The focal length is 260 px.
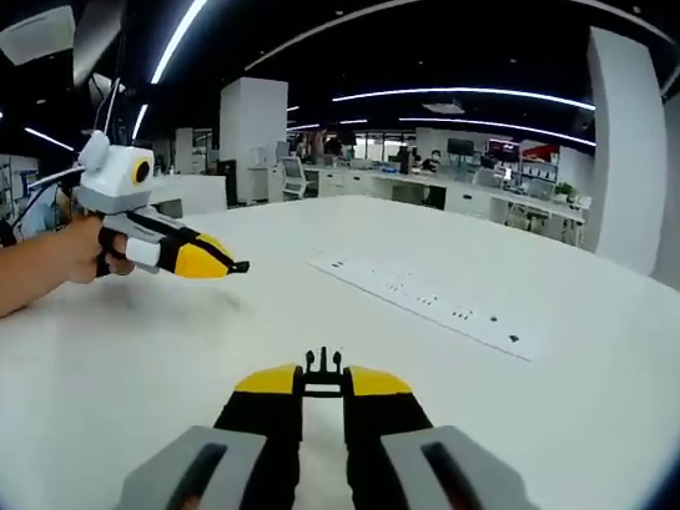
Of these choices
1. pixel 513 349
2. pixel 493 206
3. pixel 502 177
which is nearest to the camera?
pixel 513 349

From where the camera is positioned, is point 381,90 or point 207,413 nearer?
point 207,413

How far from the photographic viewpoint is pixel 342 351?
0.636ft

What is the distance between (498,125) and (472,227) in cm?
516.8

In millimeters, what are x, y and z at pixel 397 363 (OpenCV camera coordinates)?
(44, 80, 180)

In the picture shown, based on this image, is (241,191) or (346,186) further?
(241,191)

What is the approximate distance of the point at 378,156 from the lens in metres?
5.010

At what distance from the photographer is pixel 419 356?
18.7 centimetres

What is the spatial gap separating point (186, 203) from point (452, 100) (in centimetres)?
495.3

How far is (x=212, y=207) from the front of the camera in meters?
1.910

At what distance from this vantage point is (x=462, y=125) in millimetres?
4504

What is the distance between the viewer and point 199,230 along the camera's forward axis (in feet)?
1.566

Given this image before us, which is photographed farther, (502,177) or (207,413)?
(502,177)

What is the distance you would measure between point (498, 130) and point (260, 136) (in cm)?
464.5

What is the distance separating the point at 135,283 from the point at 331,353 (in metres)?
0.266

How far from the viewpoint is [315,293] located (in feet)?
0.902

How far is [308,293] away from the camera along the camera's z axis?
27.5 cm

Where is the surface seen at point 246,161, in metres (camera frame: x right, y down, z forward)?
(-1.603, -1.632, 4.141)

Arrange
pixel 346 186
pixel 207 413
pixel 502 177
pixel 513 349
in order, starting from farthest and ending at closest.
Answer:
pixel 502 177 → pixel 346 186 → pixel 513 349 → pixel 207 413

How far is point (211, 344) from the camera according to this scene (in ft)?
0.611

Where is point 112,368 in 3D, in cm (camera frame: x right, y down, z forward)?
(-17.8, 9.2, 13.4)

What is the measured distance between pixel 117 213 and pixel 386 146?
546.5 centimetres

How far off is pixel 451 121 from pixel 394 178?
3276 mm
